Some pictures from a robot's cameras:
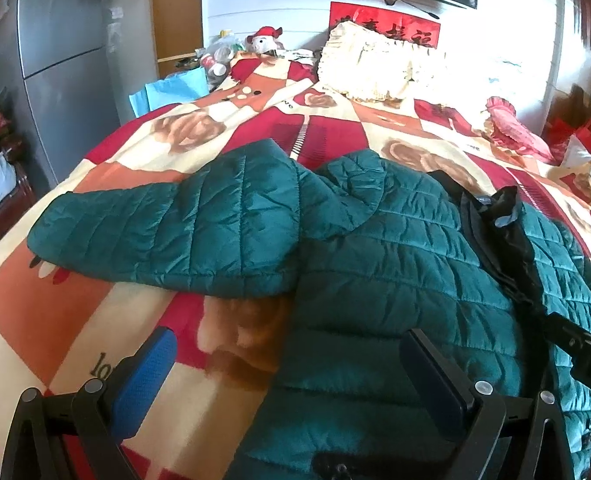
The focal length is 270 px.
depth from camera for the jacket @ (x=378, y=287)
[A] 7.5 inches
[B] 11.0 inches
[A] 7.5 inches
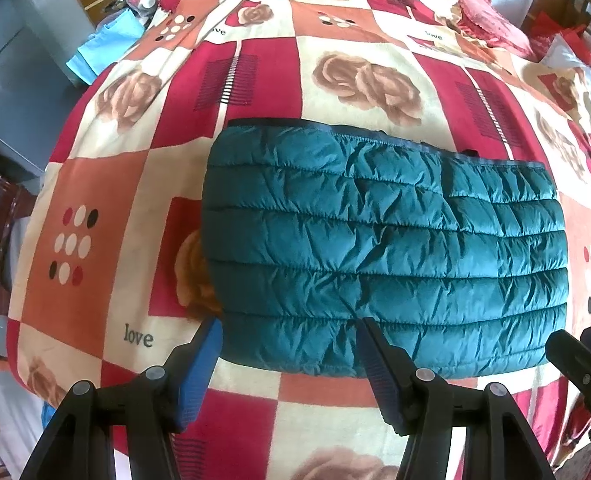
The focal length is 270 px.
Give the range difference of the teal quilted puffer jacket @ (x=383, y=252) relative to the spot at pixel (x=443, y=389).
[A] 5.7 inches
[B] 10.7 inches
[A] 5.7 inches
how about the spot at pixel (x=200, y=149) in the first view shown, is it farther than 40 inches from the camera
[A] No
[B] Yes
[A] No
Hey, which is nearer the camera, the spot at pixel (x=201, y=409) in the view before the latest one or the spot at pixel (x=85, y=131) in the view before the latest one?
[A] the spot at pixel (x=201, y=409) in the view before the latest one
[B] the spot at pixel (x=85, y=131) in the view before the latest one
[A] the spot at pixel (x=201, y=409) in the view before the latest one
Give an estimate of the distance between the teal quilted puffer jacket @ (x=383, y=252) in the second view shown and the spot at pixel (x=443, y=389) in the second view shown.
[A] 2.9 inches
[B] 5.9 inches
[B] 5.9 inches
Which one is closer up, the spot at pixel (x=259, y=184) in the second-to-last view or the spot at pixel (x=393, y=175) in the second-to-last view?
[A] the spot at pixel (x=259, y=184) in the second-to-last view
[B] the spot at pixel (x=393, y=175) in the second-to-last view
[A] the spot at pixel (x=259, y=184) in the second-to-last view
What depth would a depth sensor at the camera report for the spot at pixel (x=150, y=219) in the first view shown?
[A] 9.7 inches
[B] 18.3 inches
[A] 9.7 inches
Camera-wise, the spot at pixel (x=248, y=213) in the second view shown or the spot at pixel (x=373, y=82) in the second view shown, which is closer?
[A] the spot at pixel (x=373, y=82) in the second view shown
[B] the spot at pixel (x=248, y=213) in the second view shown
[B] the spot at pixel (x=248, y=213) in the second view shown
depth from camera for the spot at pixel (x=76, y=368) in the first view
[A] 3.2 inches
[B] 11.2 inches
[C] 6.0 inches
[C] 6.0 inches
